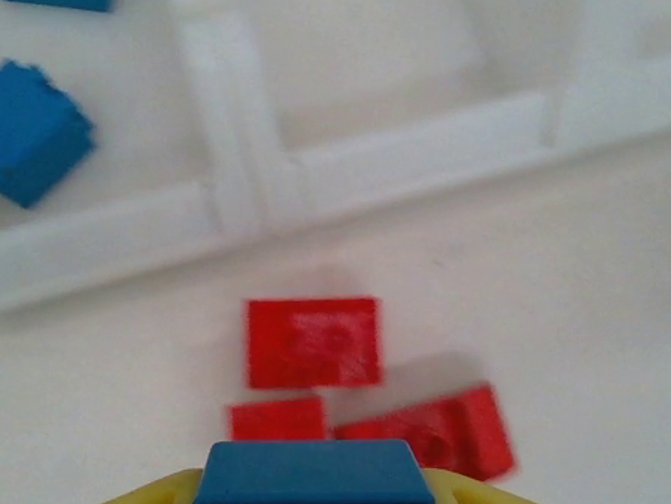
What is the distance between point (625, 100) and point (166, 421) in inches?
8.01

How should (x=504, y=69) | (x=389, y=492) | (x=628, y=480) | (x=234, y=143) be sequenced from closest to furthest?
1. (x=389, y=492)
2. (x=234, y=143)
3. (x=628, y=480)
4. (x=504, y=69)

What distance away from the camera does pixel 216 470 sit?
0.235 ft

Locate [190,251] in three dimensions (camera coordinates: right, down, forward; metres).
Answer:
(-0.050, 0.000, 0.202)

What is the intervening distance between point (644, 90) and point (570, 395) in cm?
11.5

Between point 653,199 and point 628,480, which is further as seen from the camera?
point 653,199

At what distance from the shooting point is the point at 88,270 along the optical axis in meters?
0.195

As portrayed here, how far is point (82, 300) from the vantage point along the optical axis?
226 millimetres

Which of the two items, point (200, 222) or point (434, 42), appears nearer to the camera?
point (200, 222)

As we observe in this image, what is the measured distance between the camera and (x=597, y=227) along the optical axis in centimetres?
24.5

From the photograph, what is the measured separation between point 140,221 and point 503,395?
150 mm

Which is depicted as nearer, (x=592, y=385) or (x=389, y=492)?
(x=389, y=492)

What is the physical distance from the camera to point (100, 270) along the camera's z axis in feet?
0.644

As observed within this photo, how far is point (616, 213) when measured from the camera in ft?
0.811

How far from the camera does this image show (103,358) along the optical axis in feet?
0.728

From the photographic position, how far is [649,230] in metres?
0.247

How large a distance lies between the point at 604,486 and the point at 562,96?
146 millimetres

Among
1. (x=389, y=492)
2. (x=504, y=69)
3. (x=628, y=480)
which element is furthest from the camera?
(x=504, y=69)

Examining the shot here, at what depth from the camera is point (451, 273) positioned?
23.7 cm

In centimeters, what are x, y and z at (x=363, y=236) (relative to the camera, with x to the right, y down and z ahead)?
(1.1, -0.6, 23.9)

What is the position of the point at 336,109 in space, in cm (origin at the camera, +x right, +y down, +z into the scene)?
(0.0, -5.9, 24.7)

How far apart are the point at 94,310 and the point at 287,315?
8.0cm

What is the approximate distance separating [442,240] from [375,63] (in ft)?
0.263
